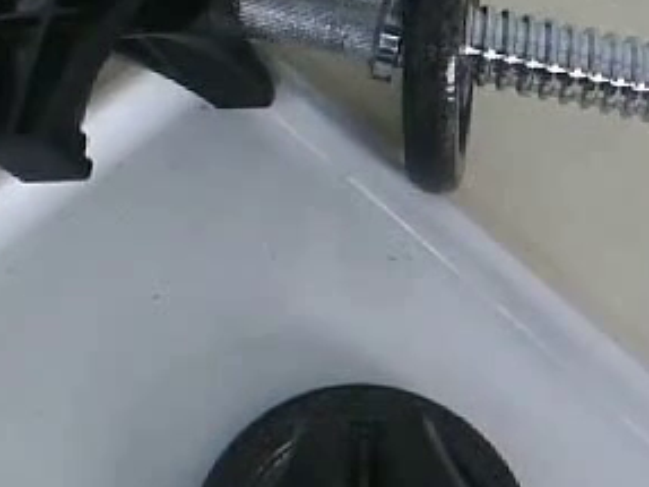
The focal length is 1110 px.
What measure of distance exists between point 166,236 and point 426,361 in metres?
0.086

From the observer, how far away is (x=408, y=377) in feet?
1.058

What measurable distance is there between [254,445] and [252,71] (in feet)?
0.339

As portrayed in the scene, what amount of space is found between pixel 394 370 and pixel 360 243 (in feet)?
0.137

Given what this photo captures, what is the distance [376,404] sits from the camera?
30.9cm

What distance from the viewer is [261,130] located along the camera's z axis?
35.8cm

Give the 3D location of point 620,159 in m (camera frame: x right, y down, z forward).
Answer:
(0.098, -0.028, 0.363)

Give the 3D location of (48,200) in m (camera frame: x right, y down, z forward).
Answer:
(-0.083, -0.013, 0.340)

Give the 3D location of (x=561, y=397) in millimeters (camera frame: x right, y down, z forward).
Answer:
(69, 45, 323)

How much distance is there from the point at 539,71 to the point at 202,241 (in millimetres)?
114

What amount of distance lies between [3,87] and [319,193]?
0.117 meters

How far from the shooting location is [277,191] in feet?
1.141

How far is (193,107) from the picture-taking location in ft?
1.180

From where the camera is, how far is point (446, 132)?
289 mm

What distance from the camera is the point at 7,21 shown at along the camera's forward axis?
0.261 m

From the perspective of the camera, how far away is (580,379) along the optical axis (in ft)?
1.067

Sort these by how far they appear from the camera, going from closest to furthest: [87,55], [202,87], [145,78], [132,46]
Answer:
[87,55], [132,46], [202,87], [145,78]

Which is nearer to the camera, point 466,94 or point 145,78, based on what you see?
point 466,94

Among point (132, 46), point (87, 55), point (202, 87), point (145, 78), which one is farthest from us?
point (145, 78)

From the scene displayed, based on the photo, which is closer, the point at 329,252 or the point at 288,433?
the point at 288,433

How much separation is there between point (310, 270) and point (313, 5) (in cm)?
8.5

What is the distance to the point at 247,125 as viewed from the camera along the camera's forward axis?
0.358m

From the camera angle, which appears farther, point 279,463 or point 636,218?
point 636,218
